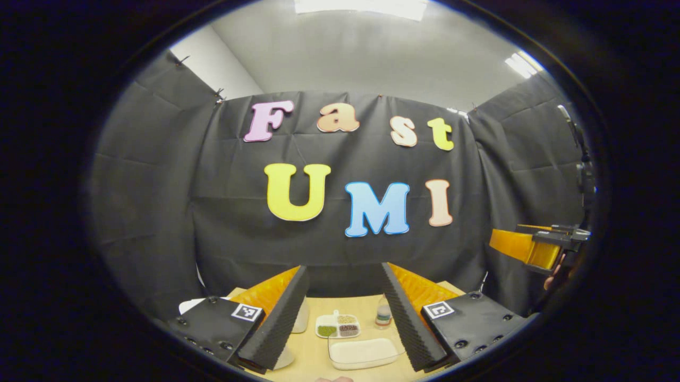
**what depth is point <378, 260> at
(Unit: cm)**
Its depth is about 83.7 cm.

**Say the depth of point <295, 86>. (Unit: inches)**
Roughly 79.0 in.

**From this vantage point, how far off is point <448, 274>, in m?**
0.807 m, roughly.

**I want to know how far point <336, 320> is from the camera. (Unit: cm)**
I'd estimate 55.0 cm.

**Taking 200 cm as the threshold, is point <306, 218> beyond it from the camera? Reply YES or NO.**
NO

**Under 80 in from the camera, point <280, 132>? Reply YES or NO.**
YES

